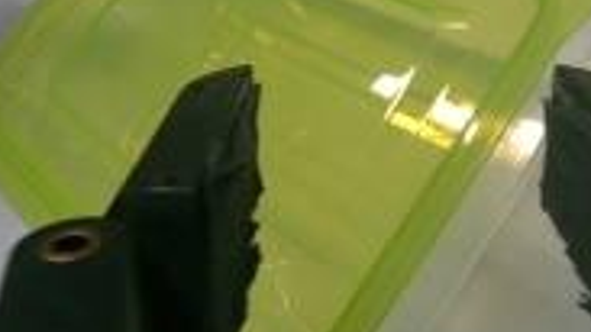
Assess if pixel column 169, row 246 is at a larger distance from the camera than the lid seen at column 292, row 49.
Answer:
no
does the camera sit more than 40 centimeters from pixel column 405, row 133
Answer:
no
